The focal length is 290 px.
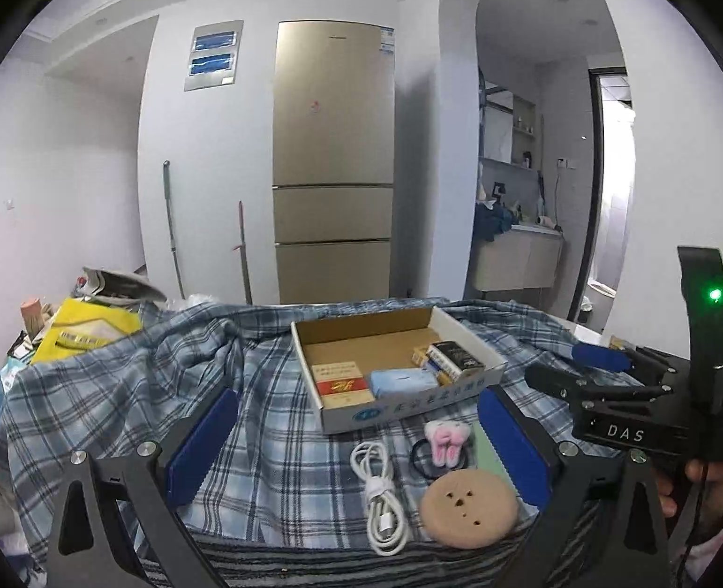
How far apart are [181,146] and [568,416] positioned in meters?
1.972

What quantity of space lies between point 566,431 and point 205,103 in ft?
6.564

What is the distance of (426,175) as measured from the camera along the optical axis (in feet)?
4.657

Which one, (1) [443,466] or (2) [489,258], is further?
(2) [489,258]

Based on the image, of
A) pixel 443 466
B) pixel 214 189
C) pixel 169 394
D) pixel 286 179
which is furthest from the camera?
pixel 214 189

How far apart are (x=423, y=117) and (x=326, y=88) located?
61.7 cm

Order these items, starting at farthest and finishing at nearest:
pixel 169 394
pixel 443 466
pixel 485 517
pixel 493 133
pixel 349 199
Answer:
pixel 493 133 → pixel 349 199 → pixel 169 394 → pixel 443 466 → pixel 485 517

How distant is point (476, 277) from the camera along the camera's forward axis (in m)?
1.623

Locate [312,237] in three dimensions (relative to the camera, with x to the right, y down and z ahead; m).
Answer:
(-0.209, -0.243, 1.218)

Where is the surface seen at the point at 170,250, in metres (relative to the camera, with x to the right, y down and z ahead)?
(-1.190, -0.282, 1.502)

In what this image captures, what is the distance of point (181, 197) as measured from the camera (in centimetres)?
141.4

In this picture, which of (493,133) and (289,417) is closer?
(289,417)

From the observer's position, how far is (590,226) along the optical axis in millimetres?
1527

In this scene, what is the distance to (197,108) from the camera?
1.237 m

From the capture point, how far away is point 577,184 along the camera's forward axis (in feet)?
5.056

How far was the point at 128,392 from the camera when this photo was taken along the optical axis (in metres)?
0.228

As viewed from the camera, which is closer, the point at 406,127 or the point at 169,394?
the point at 169,394

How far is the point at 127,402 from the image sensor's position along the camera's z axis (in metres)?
0.218

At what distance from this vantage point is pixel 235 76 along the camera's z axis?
1218 mm

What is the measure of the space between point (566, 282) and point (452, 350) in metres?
2.031

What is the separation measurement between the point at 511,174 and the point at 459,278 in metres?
1.009

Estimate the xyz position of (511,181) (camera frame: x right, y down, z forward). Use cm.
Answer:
(111.4, -83.8, 181.8)

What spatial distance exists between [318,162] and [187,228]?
969 mm
